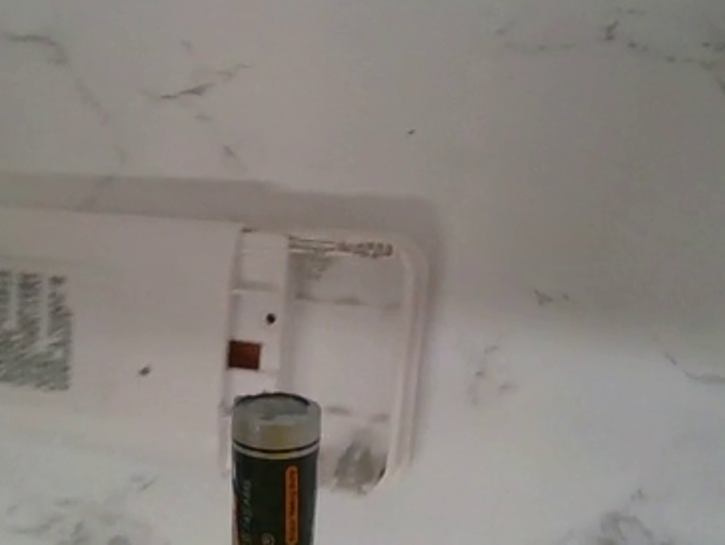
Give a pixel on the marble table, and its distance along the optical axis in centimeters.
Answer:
(626, 134), 15.6 centimeters

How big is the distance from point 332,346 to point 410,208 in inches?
1.30

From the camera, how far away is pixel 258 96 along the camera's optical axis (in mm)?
172

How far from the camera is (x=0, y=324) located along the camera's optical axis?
167 mm

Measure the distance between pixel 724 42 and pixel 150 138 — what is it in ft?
0.38

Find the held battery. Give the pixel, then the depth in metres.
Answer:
(276, 504), 0.084 metres

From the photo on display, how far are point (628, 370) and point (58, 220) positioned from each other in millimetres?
122

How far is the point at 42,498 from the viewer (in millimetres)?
184

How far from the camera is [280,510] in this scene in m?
0.09

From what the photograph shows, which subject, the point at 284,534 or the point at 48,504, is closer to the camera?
the point at 284,534

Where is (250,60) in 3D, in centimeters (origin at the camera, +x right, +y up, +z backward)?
(-2.5, 4.6, -17.3)

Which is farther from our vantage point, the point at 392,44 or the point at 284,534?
the point at 392,44

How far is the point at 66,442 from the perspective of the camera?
18.3 centimetres

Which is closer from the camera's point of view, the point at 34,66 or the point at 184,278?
the point at 184,278

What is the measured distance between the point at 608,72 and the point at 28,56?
13.0 centimetres

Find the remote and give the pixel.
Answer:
(156, 334)

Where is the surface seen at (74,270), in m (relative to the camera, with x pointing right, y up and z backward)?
(-0.062, 0.001, -0.163)

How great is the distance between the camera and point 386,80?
16.6 centimetres

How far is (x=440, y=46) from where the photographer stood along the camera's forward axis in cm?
16.4

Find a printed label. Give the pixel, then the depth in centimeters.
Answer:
(30, 328), 16.5 centimeters

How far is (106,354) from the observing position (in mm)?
161
